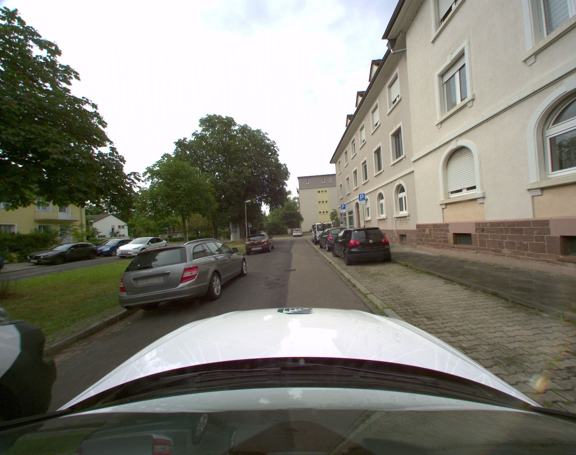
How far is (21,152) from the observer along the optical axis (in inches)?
204

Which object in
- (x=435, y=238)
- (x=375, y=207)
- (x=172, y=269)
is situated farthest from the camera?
(x=375, y=207)

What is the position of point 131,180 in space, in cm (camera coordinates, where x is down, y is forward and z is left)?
(-157, 749, 557)

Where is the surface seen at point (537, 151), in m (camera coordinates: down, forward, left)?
(-1.72, 4.99, -5.70)

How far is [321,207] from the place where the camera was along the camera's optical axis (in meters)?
57.6

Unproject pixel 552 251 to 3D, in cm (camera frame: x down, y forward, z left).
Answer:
(55, 472, -571)

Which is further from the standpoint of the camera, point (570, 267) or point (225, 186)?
point (225, 186)

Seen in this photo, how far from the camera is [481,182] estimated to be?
21.0 feet

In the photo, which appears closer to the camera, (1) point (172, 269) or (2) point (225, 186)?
(1) point (172, 269)

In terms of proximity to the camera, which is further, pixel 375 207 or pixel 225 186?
pixel 225 186

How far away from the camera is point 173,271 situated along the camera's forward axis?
4.21 m

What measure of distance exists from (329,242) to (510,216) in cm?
857

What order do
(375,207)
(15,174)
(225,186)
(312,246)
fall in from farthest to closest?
1. (225,186)
2. (312,246)
3. (375,207)
4. (15,174)

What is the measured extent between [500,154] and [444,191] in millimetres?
2339

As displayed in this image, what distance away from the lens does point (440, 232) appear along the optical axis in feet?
27.5

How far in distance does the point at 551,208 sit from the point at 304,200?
2118 inches

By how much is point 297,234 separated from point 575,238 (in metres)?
38.0

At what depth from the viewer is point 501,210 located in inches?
232

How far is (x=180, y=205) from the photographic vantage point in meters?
13.6

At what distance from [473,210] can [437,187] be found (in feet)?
6.01

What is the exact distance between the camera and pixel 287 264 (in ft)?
30.7

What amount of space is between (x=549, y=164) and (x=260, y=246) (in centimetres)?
1315

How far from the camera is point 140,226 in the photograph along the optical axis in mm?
50857
